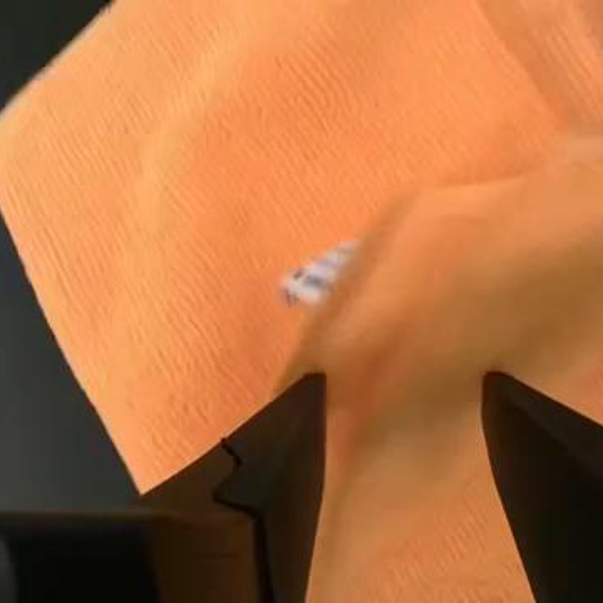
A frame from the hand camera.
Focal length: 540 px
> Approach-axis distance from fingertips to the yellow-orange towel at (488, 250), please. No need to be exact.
2 cm.
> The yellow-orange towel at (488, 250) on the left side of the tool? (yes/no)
no
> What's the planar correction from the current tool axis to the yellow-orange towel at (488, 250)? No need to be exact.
2 cm right, 3 cm up.
